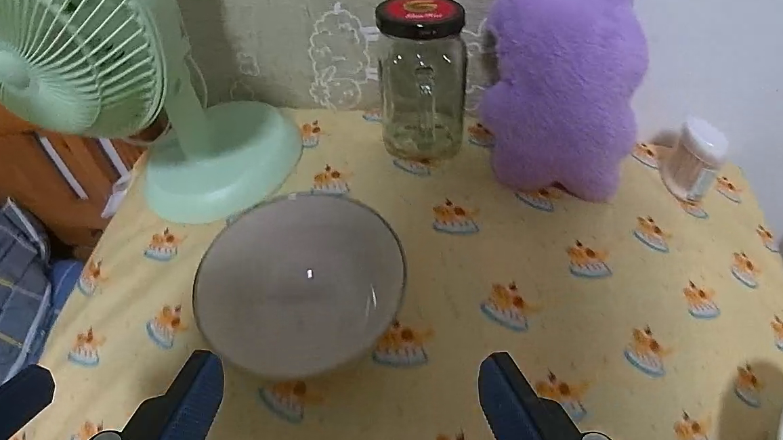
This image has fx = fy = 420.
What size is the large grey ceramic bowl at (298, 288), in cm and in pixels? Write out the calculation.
True span ≈ 12.4 cm
Edges: (194, 287), (404, 287)
Span in the image = 404 − 194 = 210 px
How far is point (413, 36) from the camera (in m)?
0.28
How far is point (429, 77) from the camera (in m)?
0.30
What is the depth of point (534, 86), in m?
0.28
